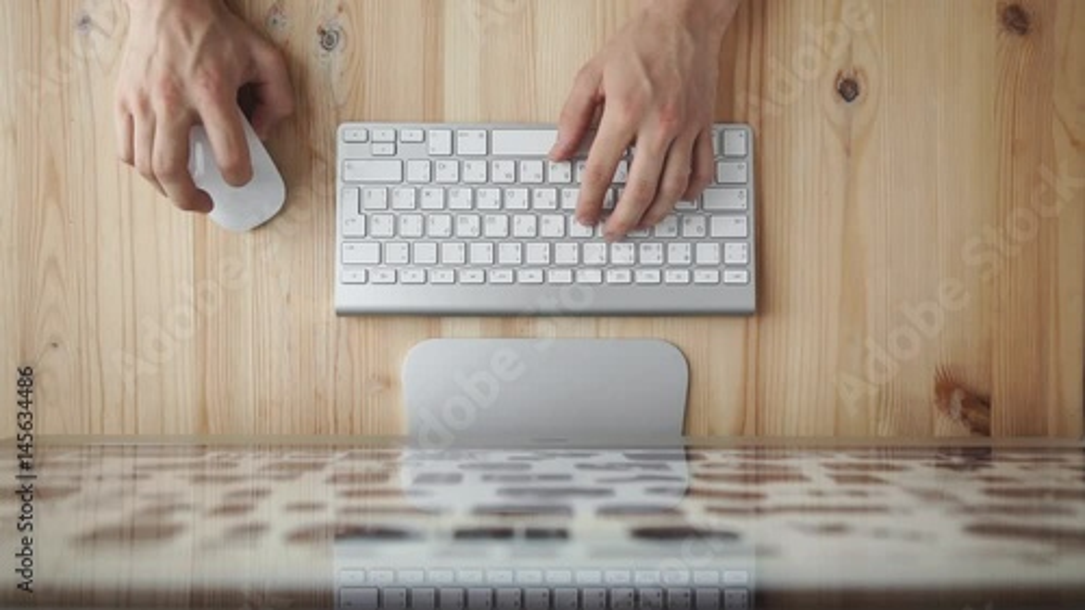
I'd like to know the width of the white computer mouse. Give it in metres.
Around 0.056 m
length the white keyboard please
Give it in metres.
Around 0.277 m
